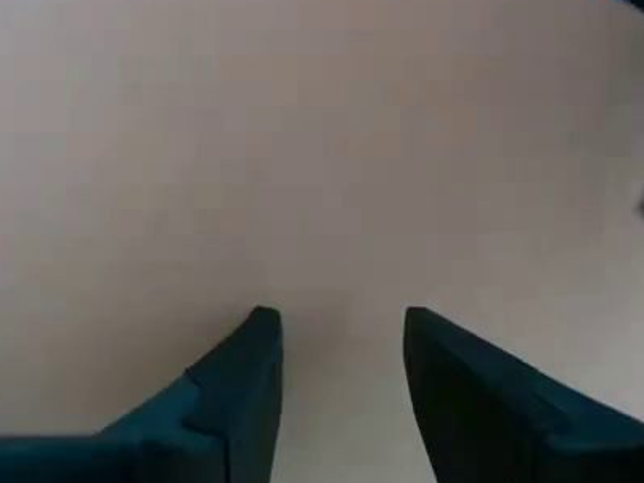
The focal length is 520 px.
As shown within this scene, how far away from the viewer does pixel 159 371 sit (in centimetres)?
10.0

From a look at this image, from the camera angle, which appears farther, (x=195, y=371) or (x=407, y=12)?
(x=407, y=12)

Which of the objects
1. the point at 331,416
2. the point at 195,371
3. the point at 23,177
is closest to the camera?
the point at 195,371

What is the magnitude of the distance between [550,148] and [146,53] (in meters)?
0.10

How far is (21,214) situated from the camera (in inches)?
3.67

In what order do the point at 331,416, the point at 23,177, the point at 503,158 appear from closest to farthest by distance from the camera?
1. the point at 23,177
2. the point at 331,416
3. the point at 503,158

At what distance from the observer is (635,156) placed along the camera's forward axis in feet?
0.50

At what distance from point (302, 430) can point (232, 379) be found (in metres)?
0.05

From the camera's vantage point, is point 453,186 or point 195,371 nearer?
point 195,371

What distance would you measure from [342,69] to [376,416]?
80mm

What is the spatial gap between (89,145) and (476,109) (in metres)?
0.09

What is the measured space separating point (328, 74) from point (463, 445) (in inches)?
3.25

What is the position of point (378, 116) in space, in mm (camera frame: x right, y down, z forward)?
(13, -30, 124)

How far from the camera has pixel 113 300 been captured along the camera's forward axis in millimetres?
98

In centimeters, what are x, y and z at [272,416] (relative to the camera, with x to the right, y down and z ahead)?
(-0.9, 3.0, 8.8)

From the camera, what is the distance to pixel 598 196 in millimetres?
148

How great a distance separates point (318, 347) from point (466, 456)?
44 millimetres

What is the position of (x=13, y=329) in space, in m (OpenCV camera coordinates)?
(-0.055, 0.016, 0.091)

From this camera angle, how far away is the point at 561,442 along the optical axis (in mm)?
58

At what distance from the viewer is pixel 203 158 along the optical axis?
0.11 metres

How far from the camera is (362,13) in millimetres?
123

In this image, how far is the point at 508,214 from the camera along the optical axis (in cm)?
13.5

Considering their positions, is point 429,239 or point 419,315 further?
point 429,239
